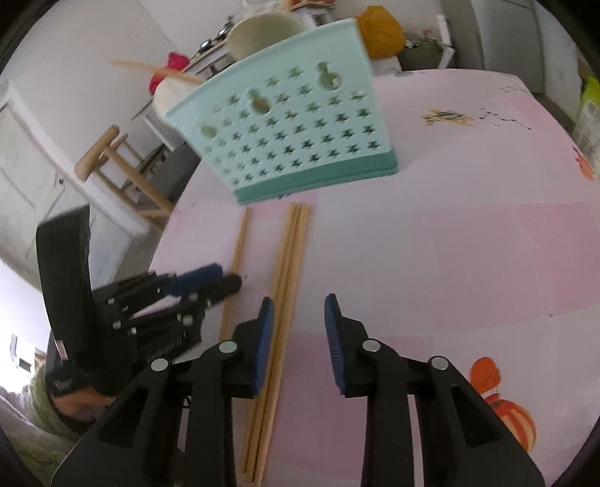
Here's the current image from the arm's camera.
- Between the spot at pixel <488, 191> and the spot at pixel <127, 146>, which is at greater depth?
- It would be the spot at pixel <127, 146>.
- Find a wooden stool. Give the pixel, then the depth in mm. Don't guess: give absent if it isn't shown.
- <124, 168>, 451 millimeters
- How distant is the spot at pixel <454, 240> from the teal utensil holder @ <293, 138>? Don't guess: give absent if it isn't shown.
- approx 155 millimeters
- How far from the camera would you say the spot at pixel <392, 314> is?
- Looks like 134 millimeters.
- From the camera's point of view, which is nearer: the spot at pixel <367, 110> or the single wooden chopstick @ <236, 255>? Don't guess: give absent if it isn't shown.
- The spot at pixel <367, 110> is closest.
